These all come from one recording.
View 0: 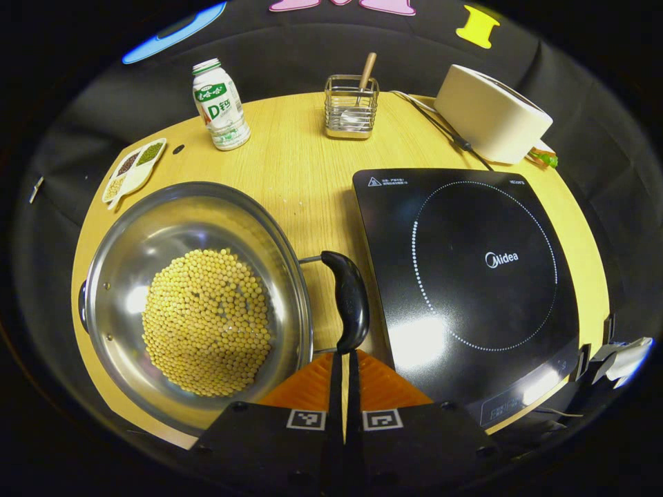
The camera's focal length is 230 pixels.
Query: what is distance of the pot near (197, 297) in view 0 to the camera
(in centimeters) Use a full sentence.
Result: The pot near (197, 297) in view 0 has a depth from the camera of 20.0 cm.
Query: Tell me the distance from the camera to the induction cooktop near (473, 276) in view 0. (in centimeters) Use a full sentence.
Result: Seen from the camera, the induction cooktop near (473, 276) in view 0 lies at a depth of 16.1 cm.
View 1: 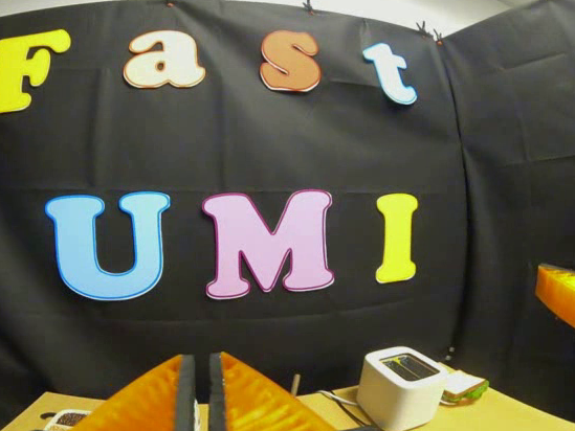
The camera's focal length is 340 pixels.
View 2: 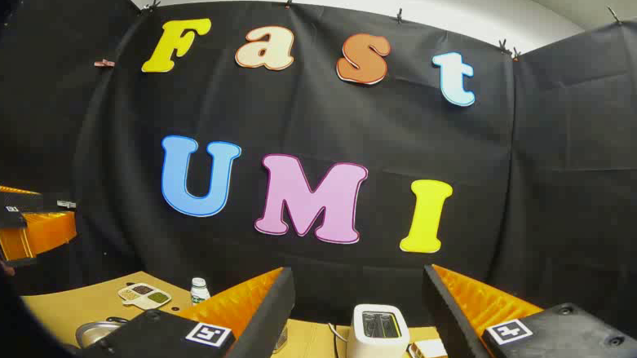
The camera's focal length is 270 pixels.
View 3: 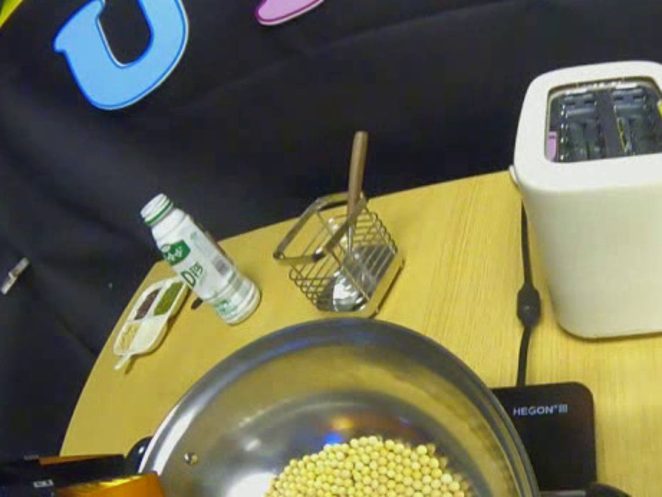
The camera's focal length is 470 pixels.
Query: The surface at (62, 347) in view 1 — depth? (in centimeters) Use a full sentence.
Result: The depth of the surface at (62, 347) in view 1 is 66.9 cm.
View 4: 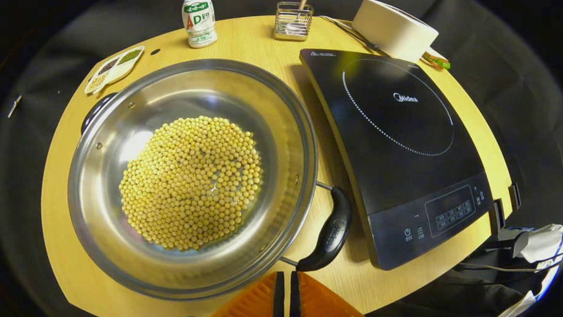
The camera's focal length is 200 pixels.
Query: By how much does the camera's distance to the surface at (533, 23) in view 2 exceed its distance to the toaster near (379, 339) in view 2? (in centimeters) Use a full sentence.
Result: With the toaster near (379, 339) in view 2 set to zero depth, the surface at (533, 23) in view 2 sits at 58.3 cm.
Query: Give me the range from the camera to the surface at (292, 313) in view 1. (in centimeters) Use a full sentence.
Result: The camera is separated from the surface at (292, 313) in view 1 by 89.4 cm.
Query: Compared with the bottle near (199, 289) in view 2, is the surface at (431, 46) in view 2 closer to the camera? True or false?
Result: false
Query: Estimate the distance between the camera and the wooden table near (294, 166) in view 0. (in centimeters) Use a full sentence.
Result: Looking through the camera, the wooden table near (294, 166) in view 0 is about 28.5 cm away.
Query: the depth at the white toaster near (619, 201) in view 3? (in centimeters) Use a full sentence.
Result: Seen from the camera, the white toaster near (619, 201) in view 3 lies at a depth of 20.0 cm.
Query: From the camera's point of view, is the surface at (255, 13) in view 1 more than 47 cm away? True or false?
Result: true
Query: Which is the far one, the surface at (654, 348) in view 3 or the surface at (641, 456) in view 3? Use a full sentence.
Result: Between the surface at (654, 348) in view 3 and the surface at (641, 456) in view 3, the more distant from the lens is the surface at (654, 348) in view 3.
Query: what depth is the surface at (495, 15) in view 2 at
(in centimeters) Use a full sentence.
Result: Relative to the camera, the surface at (495, 15) in view 2 sits at a depth of 106.1 cm.
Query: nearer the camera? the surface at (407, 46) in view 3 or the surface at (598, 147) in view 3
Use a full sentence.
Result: Between the surface at (407, 46) in view 3 and the surface at (598, 147) in view 3, the one that comes first in depth is the surface at (598, 147) in view 3.
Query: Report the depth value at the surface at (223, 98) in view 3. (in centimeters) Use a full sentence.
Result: The depth of the surface at (223, 98) in view 3 is 75.8 cm.
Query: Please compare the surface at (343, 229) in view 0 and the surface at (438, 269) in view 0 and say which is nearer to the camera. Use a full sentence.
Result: Of the surface at (343, 229) in view 0 and the surface at (438, 269) in view 0, the camera is closer to the surface at (438, 269) in view 0.
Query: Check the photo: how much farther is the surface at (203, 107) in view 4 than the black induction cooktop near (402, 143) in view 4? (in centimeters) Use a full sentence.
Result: The surface at (203, 107) in view 4 is more remote from the camera than the black induction cooktop near (402, 143) in view 4 by 3.0 cm.
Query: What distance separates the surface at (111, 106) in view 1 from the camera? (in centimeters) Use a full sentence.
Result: Looking through the camera, the surface at (111, 106) in view 1 is about 75.3 cm away.
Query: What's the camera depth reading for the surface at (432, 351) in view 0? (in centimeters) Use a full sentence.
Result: The surface at (432, 351) in view 0 has a depth from the camera of 14.0 cm.
